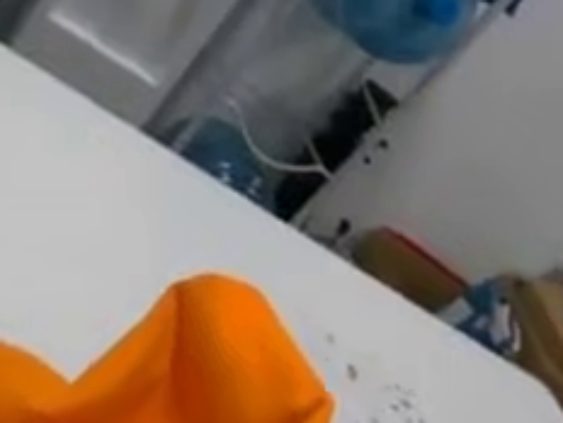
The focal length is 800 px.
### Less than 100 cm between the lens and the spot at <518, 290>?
No.

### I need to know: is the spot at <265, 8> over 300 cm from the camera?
No.

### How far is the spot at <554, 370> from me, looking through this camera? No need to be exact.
~218 cm.

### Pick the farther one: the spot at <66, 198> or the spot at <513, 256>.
The spot at <513, 256>.

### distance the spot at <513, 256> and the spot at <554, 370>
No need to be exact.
~42 cm.

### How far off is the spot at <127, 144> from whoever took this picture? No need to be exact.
~56 cm.

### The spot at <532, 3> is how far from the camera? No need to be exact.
~203 cm.

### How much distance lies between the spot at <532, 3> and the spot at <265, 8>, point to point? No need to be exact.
~66 cm.

